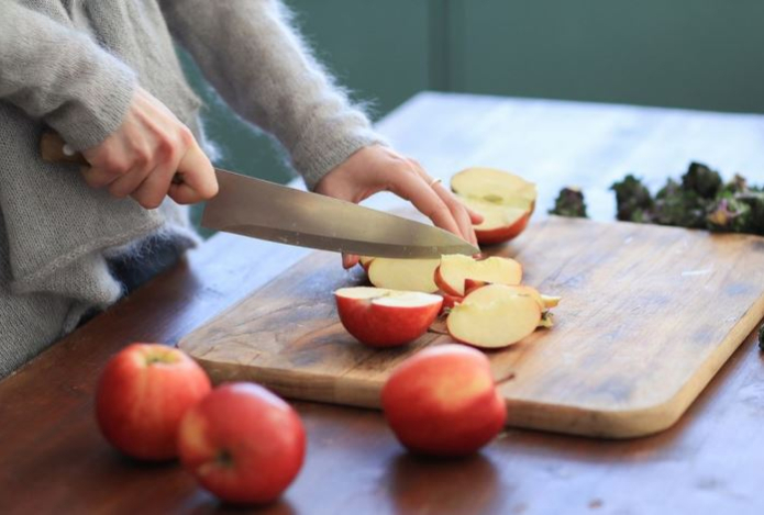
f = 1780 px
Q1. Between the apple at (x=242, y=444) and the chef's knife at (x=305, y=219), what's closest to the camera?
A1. The apple.

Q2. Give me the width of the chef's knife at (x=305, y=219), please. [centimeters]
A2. That'd be about 3.8cm.

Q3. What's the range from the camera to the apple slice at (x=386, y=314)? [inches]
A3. Close to 46.5in.

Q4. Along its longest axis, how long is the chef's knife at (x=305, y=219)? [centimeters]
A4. Around 31.7cm long.

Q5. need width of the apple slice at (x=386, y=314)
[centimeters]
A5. Something like 6.6cm.

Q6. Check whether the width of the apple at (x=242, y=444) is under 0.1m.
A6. Yes.

